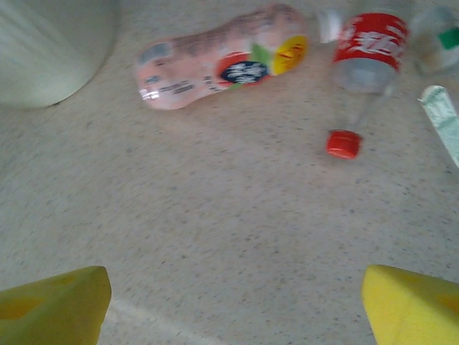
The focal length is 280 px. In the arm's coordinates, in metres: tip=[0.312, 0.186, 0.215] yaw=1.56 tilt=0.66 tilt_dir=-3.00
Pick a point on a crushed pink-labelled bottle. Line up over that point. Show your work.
Crushed pink-labelled bottle: pixel (265, 42)
Where the gripper would land: (257, 245)
Offset right in the picture ~ 0.015 m
Offset up in the picture ~ 0.184 m
Picture right, in the arm's axes = (cos(yaw), sin(yaw)) = (cos(1.56), sin(1.56)) = (0.011, 1.000)
Picture up, in the arm's axes = (-sin(yaw), cos(yaw)) = (-1.000, 0.011)
Move = offset right * picture right + offset up * picture up = 0.015 * (0.011, 1.000) + 0.184 * (-1.000, 0.011) = (-0.184, 0.017) m
Target = tip + move = (0.312, 0.186) + (-0.184, 0.017) = (0.128, 0.203) m
Distance to move = sqrt((-0.184)**2 + 0.017**2) = 0.185 m
Already lined up (within 0.02 m)? 0.185 >= 0.02, so no
